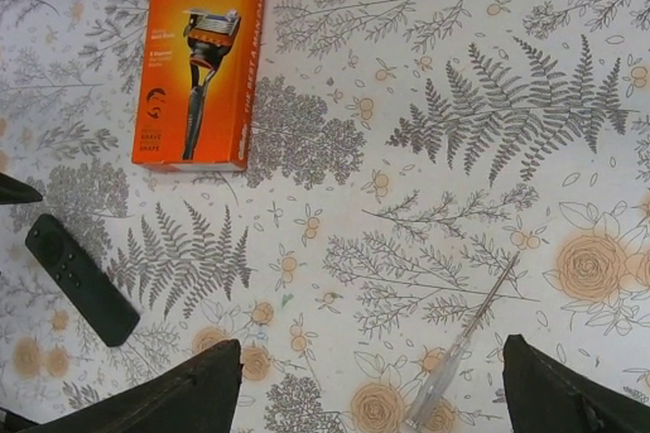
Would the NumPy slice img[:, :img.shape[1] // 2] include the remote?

Yes.

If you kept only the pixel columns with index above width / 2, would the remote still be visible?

No.

